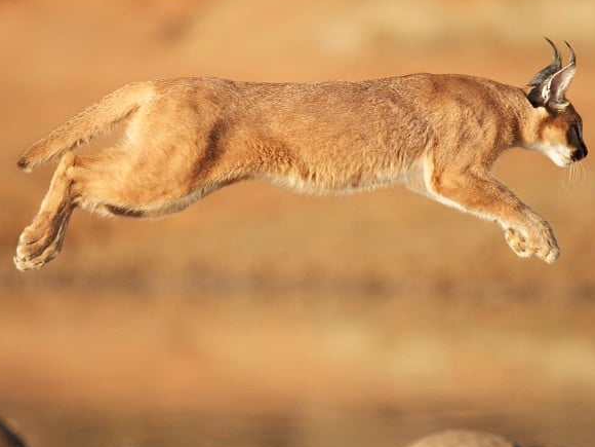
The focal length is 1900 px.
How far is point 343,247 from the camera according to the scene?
49465 mm

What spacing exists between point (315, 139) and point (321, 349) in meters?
29.0

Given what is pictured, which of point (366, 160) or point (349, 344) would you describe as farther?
point (349, 344)

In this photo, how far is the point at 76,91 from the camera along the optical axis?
64206 millimetres

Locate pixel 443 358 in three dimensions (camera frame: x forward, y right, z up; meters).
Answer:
(42.05, 3.23, -2.97)

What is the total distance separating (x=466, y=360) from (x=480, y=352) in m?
0.64

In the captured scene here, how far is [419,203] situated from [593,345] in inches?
376

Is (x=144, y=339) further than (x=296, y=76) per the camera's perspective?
No

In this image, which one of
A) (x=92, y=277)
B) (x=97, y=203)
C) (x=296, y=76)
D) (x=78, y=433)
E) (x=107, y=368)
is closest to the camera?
(x=97, y=203)

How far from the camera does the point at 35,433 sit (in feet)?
106

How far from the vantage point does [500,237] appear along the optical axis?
47443 mm

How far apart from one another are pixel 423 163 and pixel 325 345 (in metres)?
29.0

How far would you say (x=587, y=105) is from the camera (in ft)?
189

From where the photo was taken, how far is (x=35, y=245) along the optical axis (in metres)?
13.6

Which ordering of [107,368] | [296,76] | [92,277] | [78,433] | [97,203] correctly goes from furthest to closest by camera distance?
1. [296,76]
2. [92,277]
3. [107,368]
4. [78,433]
5. [97,203]

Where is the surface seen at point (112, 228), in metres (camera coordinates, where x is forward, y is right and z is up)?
(52.35, -5.11, -0.14)

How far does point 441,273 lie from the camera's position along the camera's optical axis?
48.2 m

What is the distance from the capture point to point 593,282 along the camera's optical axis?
47231 millimetres

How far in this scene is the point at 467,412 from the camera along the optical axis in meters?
34.6

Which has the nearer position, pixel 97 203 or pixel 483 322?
pixel 97 203

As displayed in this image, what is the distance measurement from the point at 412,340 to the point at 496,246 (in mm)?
5206

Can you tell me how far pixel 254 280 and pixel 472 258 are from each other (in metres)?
5.84

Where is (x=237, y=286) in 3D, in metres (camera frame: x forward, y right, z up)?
(49.72, -1.57, -1.64)
